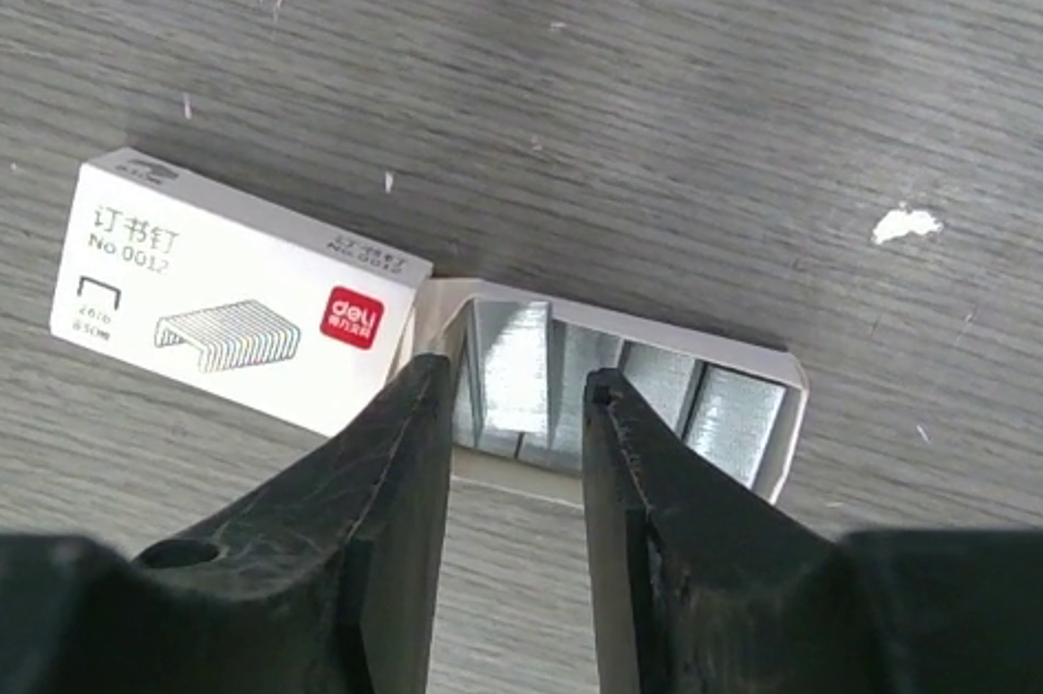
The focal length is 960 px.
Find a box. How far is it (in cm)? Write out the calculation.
Location: (226, 291)
Edge pixels: (64, 242), (788, 467)
Span in pixels = sqrt((788 - 64)**2 + (467 - 242)**2) = 758 px
Actual span ~ 11.9 cm
Depth = focal length * actual span / span in pixels = 960 * 11.9 / 758 = 15.1 cm
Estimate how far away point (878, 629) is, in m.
0.03
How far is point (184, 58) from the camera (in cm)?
15.1
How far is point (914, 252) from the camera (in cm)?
15.2
